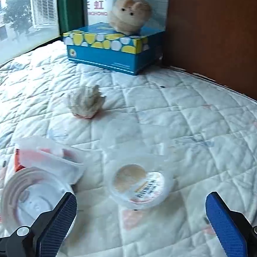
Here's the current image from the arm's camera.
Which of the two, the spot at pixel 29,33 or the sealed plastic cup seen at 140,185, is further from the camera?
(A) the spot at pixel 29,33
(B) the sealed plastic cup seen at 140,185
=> (A) the spot at pixel 29,33
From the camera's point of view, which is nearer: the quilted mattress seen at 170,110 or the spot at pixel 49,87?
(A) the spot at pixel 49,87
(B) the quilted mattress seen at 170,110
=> (B) the quilted mattress seen at 170,110
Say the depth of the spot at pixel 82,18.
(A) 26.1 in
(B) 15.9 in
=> (A) 26.1 in
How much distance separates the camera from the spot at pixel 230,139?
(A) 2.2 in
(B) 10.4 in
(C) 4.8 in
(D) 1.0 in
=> (B) 10.4 in
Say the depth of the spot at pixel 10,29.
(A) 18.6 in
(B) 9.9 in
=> (A) 18.6 in
